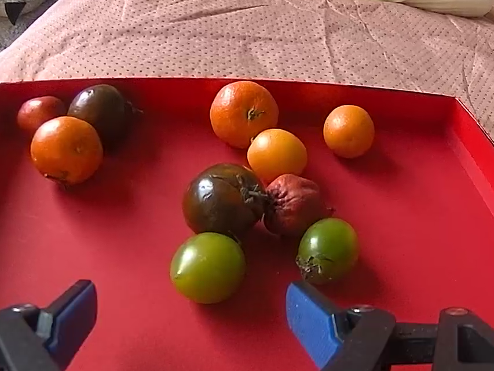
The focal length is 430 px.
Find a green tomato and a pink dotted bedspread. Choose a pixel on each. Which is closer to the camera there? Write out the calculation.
Green tomato: at (209, 265), depth ≈ 17.2 cm
Pink dotted bedspread: at (222, 11), depth ≈ 40.3 cm
Depths: 17.2 < 40.3
Closer: green tomato
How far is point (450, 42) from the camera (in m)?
0.395
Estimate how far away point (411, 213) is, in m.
0.235
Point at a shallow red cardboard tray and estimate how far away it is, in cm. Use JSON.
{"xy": [447, 225], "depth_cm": 22.8}
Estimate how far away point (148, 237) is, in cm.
21.5
